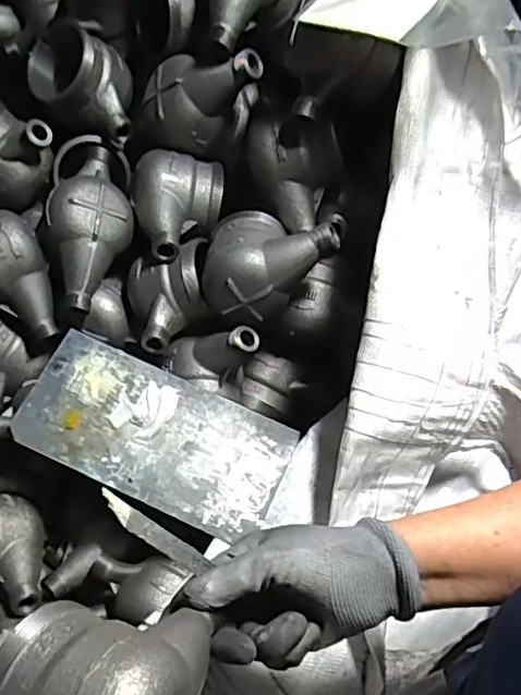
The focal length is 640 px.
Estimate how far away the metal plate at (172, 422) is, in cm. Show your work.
Edges: (34, 382), (275, 494)
Real span ≈ 24.2 cm
Span in the image = √((275 - 34)² + (494 - 382)²) = 266 px
Depth = focal length × real span / span in the image = 640 × 24.2 / 266 = 58.2 cm
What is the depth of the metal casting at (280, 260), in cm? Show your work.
Edges: (205, 253), (337, 252)
Real span ≈ 12.1 cm
Span in the image = √((337 - 205)² + (253 - 252)²) = 132 px
Depth = focal length × real span / span in the image = 640 × 12.1 / 132 = 58.7 cm
